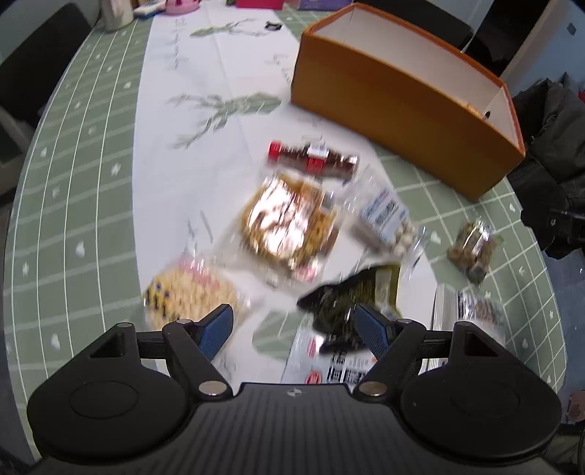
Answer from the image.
<question>How far is the red-capped dark packet at (314, 161) from the white-labelled bag at (388, 219), in mm? A rough figure will do. Reply in plain English.</question>
<answer>Just about 95 millimeters.</answer>
<question>Where along the depth axis is the white-labelled bag at (388, 219), counting from the camera, in mm? A rough figure will do. Reply in plain English.</question>
<answer>It's roughly 259 millimeters from the lens.</answer>
<question>I want to know how far the round golden snack bag at (289, 227) is from point (400, 118). (in mm) A rough figure will do. Reply in plain English.</question>
<answer>Somewhere around 188 millimeters.</answer>
<question>Camera distance of the red-capped dark packet at (314, 161), in mm? A rough figure will do. Reply in plain English.</question>
<answer>Looks like 273 millimeters.</answer>
<question>What's farther from the viewpoint: point (354, 174) or the round golden snack bag at (289, 227)? Reply in plain English.</question>
<answer>The more distant is point (354, 174).</answer>
<question>Which is closer to where the photo was taken from, the pale yellow bag at (190, 292) or the orange box at (402, 121)? Reply in plain English.</question>
<answer>The pale yellow bag is in front.</answer>
